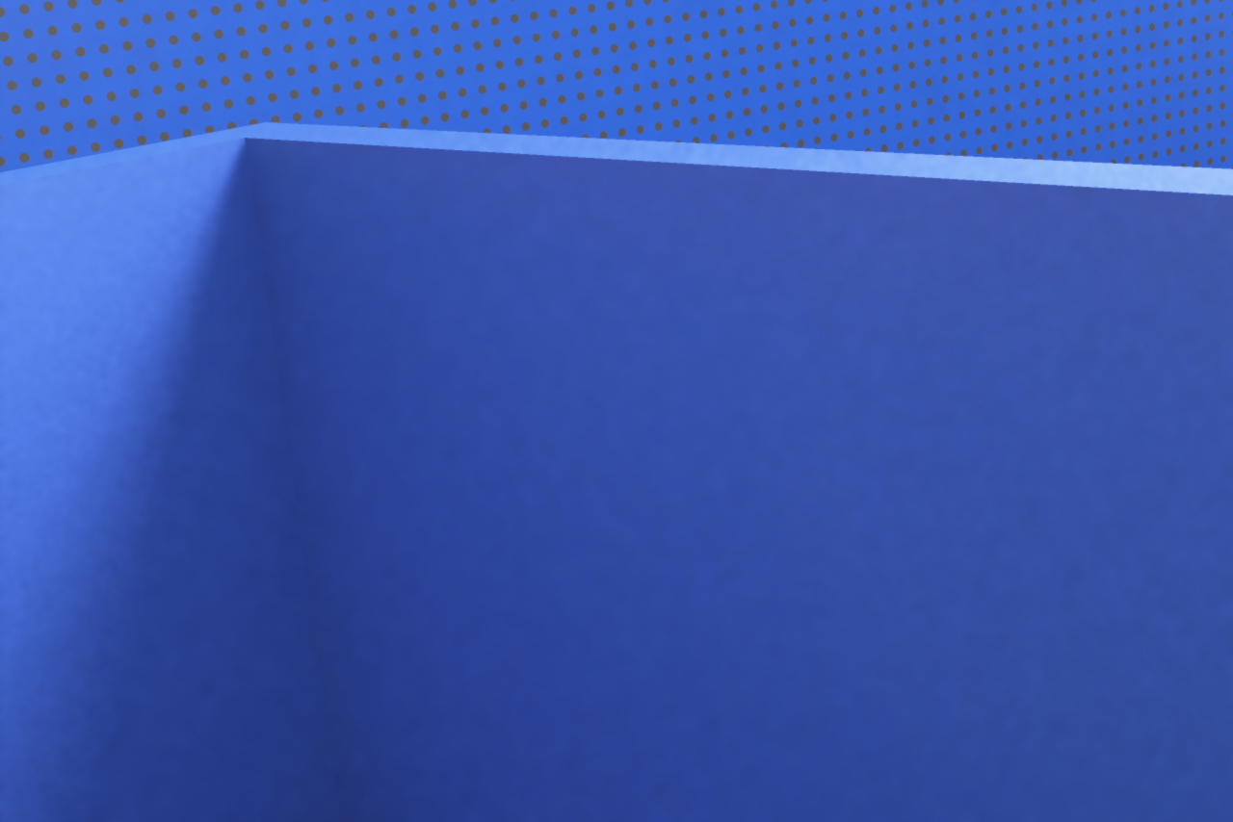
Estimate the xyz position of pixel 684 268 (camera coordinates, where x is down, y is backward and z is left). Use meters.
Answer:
(-0.016, -0.229, -0.008)

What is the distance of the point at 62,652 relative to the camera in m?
0.274

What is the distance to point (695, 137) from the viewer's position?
399.1cm

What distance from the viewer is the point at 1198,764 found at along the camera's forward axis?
0.196 m

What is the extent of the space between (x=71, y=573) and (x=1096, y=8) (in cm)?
434.4

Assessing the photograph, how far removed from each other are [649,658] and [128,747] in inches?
3.16

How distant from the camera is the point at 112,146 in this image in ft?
11.392

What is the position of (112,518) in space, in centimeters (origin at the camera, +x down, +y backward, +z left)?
(1.4, -27.7, 6.8)

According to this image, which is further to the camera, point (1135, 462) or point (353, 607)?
point (353, 607)

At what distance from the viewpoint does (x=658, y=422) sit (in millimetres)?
238

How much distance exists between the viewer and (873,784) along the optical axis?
0.228 metres

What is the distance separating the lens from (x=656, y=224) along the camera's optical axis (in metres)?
0.230

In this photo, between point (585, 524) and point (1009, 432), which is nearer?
point (1009, 432)

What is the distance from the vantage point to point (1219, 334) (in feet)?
0.599

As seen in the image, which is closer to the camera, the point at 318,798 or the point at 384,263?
the point at 384,263

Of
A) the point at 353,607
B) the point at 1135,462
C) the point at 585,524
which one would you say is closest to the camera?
the point at 1135,462

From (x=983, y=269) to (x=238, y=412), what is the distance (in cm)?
12.7

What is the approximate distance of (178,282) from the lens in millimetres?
280

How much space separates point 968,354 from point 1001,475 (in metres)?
0.012

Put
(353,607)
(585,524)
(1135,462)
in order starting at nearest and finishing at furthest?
(1135,462) < (585,524) < (353,607)

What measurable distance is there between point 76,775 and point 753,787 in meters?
0.096

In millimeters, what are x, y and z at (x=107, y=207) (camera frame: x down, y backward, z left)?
(-27, -271, 67)

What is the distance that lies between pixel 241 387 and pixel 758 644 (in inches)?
3.62
